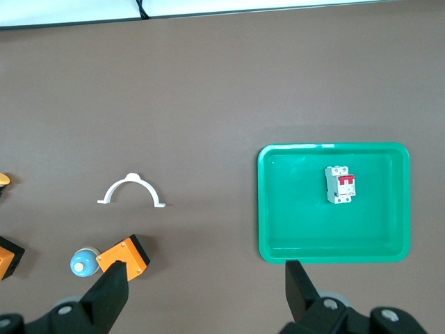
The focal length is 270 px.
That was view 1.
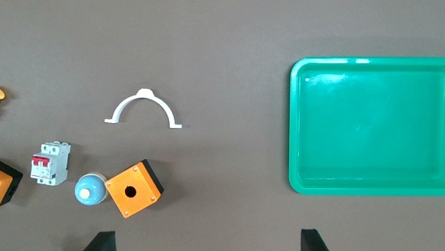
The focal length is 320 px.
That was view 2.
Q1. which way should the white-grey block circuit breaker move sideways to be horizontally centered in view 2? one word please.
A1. right

